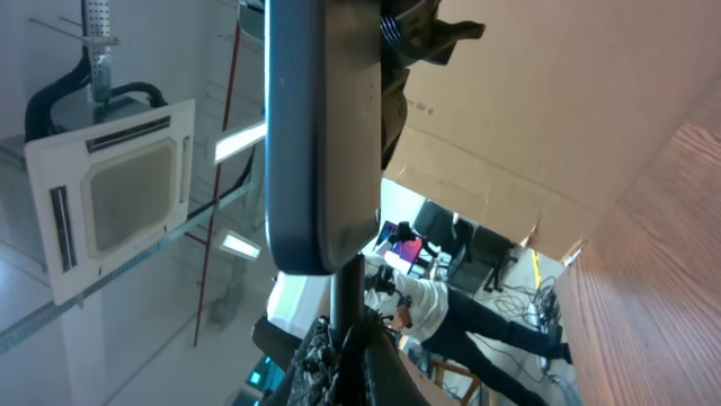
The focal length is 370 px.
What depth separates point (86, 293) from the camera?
2.102m

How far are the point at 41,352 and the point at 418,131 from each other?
117.74 inches

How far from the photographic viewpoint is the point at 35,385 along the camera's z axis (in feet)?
8.186

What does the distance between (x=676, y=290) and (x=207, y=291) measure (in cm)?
411.0

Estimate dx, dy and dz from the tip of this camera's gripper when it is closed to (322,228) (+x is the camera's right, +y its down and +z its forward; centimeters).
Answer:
(-0.5, -3.1, -4.4)

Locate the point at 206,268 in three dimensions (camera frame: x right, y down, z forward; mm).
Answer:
(-1557, 701, 3772)

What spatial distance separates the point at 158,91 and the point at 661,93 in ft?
7.210

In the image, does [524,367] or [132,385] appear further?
[132,385]

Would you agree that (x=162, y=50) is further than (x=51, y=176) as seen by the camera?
Yes

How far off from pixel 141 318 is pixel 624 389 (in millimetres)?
3648

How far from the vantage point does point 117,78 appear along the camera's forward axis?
6.760ft

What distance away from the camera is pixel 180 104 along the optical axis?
1991 millimetres

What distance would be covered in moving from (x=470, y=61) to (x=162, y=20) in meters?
2.145

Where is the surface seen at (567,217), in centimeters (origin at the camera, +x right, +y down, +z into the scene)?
(46.6, 3.5, 80.7)

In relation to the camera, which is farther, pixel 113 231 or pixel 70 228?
pixel 113 231

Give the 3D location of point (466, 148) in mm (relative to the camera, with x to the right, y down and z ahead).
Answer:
(241, -116, 802)

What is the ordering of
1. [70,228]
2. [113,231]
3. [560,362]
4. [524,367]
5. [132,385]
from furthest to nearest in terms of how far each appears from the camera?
[132,385]
[524,367]
[560,362]
[113,231]
[70,228]

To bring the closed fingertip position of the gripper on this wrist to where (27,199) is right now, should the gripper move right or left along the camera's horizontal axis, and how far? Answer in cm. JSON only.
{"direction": "left", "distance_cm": 144.5}

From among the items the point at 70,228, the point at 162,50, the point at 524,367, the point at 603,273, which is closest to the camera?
the point at 603,273

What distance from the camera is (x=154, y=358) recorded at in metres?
3.716

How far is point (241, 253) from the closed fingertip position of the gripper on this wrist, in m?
3.460

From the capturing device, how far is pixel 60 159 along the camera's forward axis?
4.906 feet

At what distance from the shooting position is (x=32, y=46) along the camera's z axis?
5.258ft

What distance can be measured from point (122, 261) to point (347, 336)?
7.996 ft

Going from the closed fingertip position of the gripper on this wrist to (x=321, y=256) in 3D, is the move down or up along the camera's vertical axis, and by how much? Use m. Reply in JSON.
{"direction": "up", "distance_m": 0.027}

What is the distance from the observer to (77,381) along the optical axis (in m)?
2.833

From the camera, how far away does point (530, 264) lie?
9.634ft
